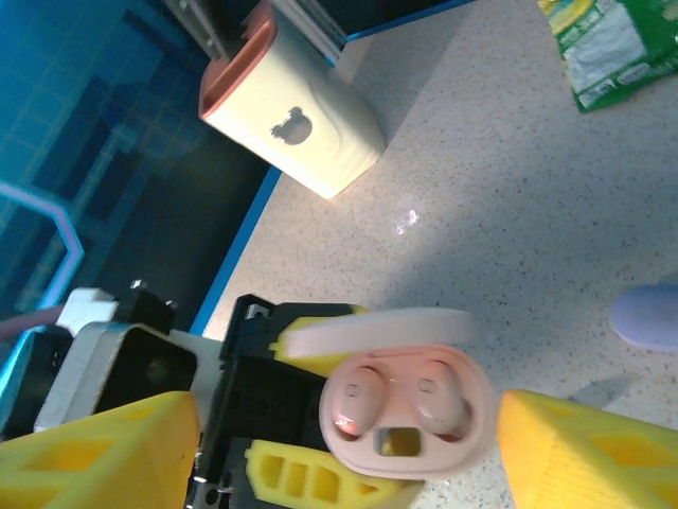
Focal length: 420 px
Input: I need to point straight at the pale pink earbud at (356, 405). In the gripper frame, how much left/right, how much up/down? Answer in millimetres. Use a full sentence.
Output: The alignment correction needed for the pale pink earbud at (356, 405) in the end effector's frame is 4 millimetres right and 30 millimetres down.
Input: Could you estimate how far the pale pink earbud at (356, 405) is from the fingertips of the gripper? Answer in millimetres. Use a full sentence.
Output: The pale pink earbud at (356, 405) lies roughly 43 millimetres from the fingertips.
